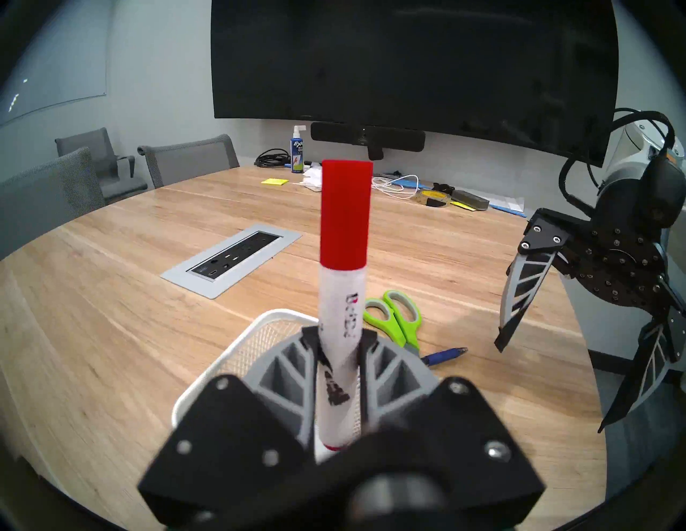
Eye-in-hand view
Prompt: Measure the width of the red cap at [346, 179] from the image.
Response: 0.016 metres

Prompt: Okay, and how long is the red cap at [346, 179]?
Response: It's 0.035 metres long.

Prompt: So how far away from us is the red cap at [346, 179] in this picture?
Response: About 0.080 metres from the camera.

